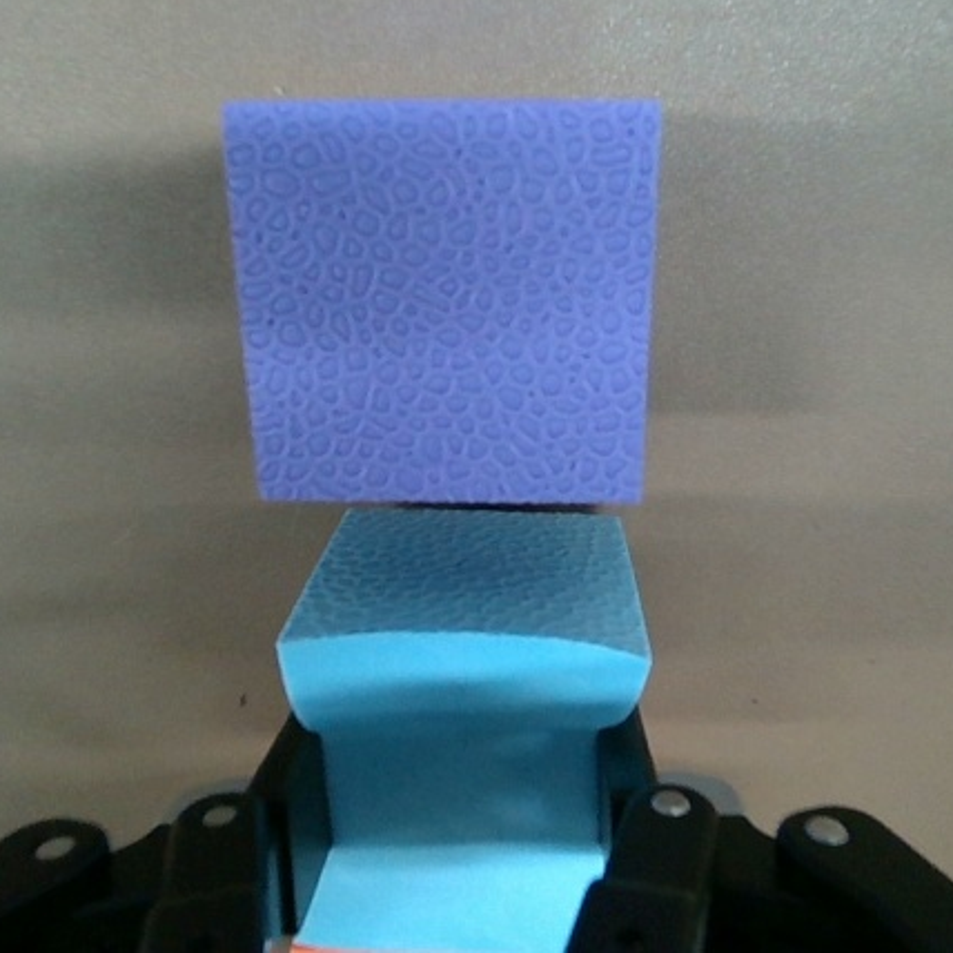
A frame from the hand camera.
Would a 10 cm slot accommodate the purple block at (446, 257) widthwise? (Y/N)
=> Y
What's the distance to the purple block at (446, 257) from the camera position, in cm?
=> 11.6
